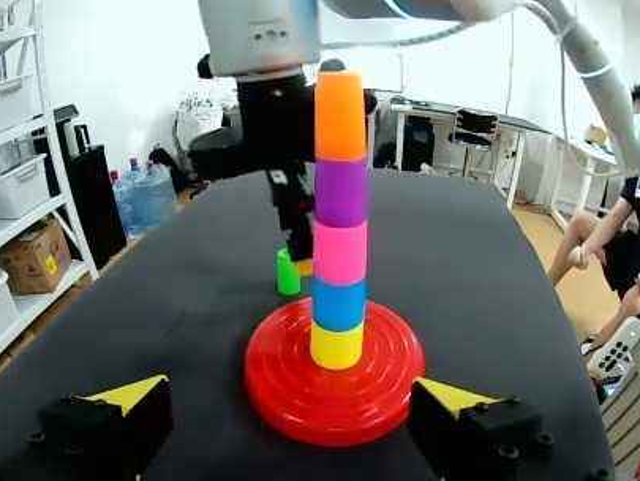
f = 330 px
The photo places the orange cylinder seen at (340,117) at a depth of 0.188 m.
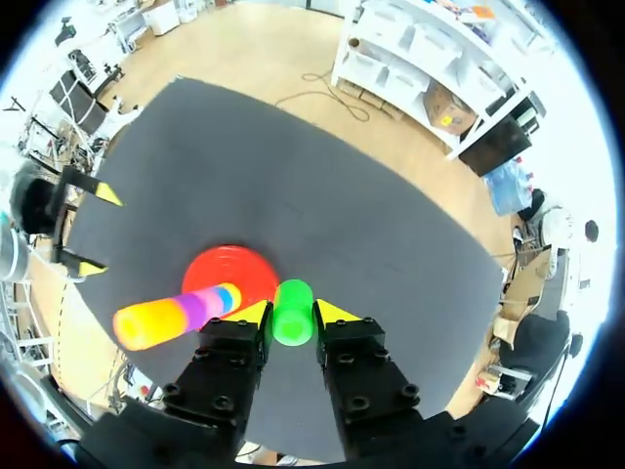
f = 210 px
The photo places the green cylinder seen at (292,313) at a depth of 0.107 m.
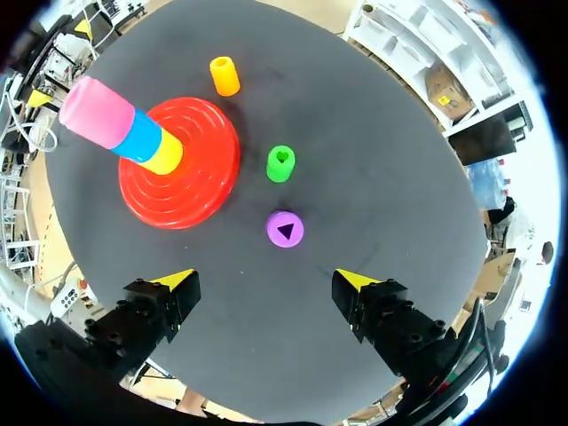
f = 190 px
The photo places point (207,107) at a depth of 0.193 m.
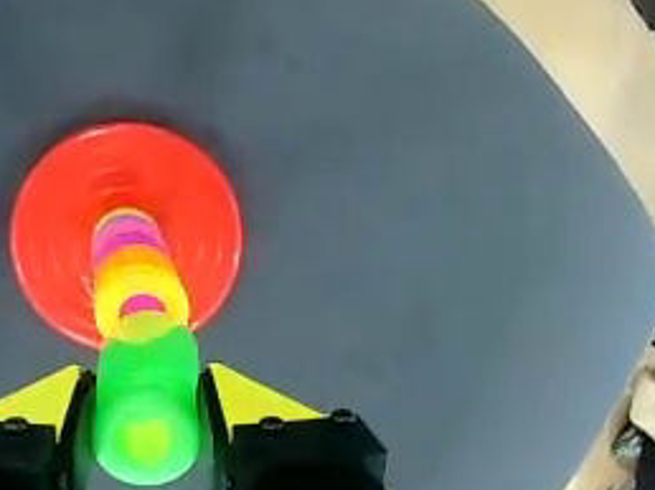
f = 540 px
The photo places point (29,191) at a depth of 0.330 m.
